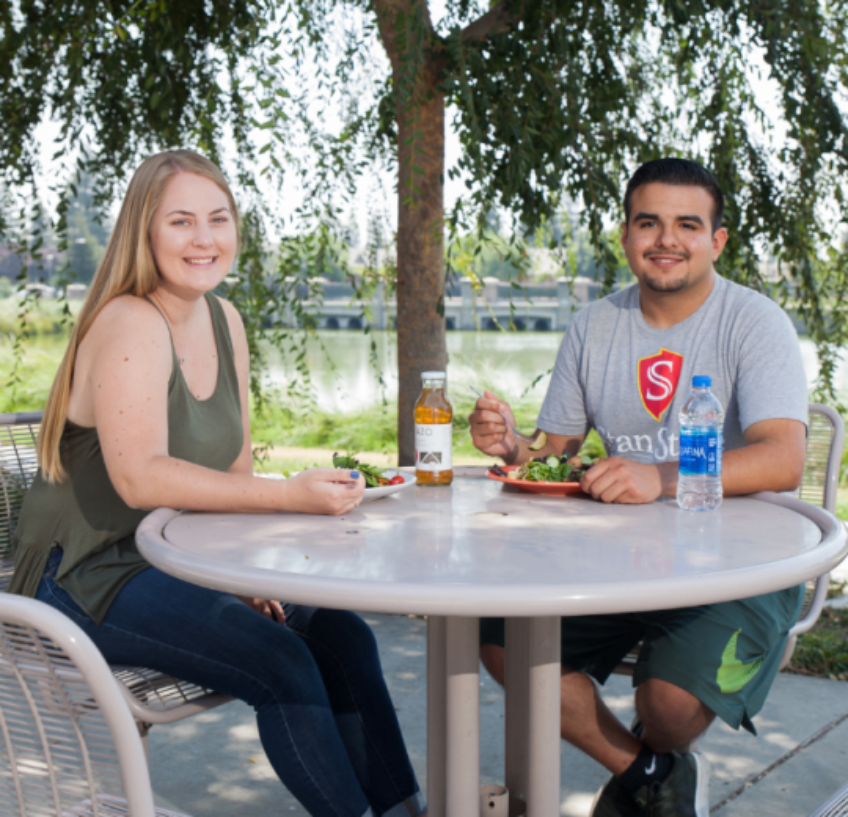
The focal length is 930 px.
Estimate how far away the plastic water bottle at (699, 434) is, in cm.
177.5
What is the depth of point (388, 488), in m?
1.86
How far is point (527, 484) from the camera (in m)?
1.92
